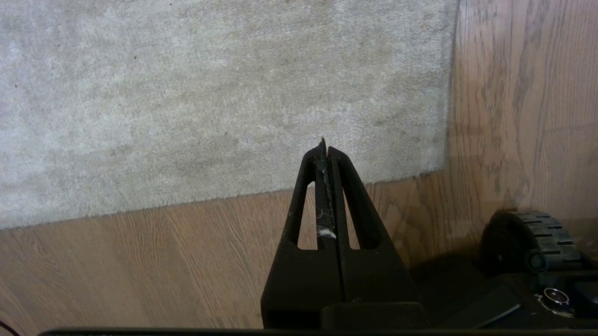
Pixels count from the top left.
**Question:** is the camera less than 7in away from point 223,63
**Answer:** nope

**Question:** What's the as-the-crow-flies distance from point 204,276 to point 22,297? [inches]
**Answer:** about 15.9in

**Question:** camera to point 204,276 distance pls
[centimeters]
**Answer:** about 58.9cm

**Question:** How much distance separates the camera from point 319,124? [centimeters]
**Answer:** about 45.0cm

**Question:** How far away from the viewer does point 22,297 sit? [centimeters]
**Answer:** about 63.2cm

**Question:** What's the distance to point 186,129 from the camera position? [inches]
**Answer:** about 18.0in

